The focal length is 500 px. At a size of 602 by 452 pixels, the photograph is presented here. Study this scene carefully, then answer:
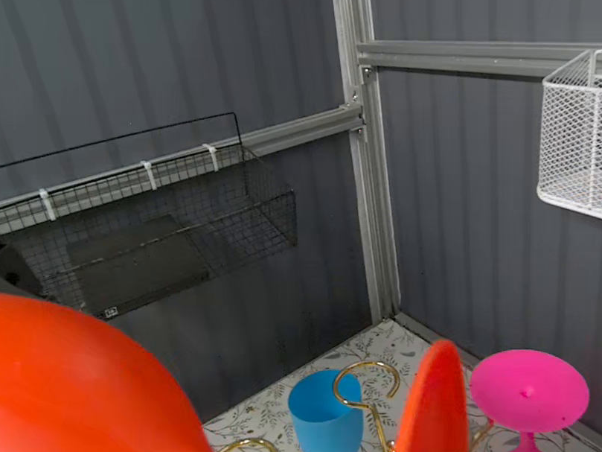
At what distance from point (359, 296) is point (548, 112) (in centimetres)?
61.0

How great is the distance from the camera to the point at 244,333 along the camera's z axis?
0.875 m

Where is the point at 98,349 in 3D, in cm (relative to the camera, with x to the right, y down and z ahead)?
(-5.0, 3.0, 13.6)

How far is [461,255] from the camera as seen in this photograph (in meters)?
0.792

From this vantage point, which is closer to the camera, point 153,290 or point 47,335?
point 47,335

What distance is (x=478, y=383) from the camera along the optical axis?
0.331 metres

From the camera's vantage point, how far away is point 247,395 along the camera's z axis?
90.9 cm

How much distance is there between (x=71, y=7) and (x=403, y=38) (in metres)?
0.440

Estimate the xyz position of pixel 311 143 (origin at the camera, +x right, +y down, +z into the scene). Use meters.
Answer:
(0.023, -0.128, 0.848)

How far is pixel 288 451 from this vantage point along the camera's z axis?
2.366ft

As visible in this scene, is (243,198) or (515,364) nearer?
(515,364)

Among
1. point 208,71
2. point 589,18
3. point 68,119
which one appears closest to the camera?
point 589,18

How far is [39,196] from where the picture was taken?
656 millimetres

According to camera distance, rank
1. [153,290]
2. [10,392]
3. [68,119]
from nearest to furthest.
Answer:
[10,392] < [153,290] < [68,119]

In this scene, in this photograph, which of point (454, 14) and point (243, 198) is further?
point (243, 198)

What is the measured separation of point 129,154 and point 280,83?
244 millimetres

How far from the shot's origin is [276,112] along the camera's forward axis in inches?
31.76

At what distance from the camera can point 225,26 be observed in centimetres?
73.6

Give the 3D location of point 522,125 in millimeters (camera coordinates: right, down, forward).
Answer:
(285, -120, 609)

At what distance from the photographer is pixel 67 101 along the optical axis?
666mm

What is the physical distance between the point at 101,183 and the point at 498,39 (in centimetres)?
53.4

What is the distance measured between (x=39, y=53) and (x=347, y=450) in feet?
1.834

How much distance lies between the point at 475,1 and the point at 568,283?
1.189 ft
